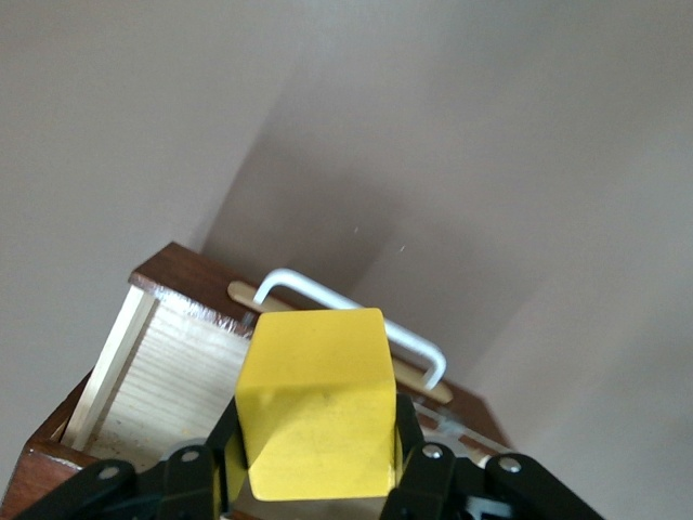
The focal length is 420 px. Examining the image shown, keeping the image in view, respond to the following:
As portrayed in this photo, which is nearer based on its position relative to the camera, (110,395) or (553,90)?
(110,395)

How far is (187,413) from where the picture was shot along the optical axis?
0.39 meters

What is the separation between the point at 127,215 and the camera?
0.44 meters

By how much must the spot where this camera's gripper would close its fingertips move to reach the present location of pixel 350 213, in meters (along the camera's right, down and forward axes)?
(0.012, -0.110, 0.281)

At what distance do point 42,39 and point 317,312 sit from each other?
409 millimetres

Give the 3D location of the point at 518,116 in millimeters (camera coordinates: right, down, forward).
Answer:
(167, -144, 412)

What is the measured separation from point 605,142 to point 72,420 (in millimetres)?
555

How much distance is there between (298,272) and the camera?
0.47 metres

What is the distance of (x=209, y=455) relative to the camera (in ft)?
0.38

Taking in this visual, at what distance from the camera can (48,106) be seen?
0.40m

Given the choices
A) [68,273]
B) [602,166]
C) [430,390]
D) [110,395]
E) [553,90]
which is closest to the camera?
[430,390]

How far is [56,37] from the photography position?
37.8 cm

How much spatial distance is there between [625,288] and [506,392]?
0.19 meters

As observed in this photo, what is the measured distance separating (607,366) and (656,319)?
0.08 m

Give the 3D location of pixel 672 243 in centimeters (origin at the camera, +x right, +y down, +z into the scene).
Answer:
(36.2, -2.1, 46.4)

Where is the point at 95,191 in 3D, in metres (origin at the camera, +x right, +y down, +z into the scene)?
(-0.261, -0.073, 0.428)

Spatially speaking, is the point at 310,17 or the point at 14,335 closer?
the point at 310,17

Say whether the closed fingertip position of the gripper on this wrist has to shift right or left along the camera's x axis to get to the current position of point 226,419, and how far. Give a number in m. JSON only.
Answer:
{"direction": "left", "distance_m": 0.029}

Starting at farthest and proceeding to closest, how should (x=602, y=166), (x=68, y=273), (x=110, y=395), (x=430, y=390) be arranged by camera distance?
(x=68, y=273) → (x=602, y=166) → (x=110, y=395) → (x=430, y=390)

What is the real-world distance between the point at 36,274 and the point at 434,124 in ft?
1.51

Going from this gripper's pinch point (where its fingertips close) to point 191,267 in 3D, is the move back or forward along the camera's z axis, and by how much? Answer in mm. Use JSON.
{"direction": "forward", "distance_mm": 151}

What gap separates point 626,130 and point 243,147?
1.268 feet

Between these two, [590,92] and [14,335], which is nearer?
[590,92]

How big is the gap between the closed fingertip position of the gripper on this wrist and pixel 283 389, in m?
0.05

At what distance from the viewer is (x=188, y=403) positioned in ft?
1.25

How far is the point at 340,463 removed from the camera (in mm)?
131

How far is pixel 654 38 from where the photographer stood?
1.280ft
